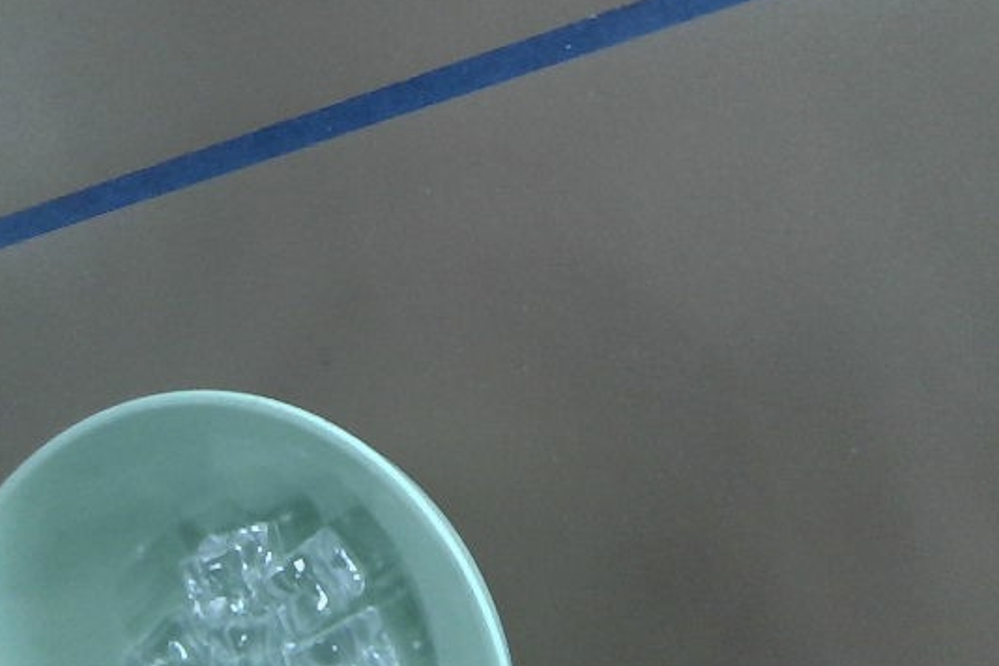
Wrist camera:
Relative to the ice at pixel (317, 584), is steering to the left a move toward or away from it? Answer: Toward.
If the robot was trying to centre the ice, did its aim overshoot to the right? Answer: Yes.
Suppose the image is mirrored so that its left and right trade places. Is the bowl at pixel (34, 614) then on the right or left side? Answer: Right.
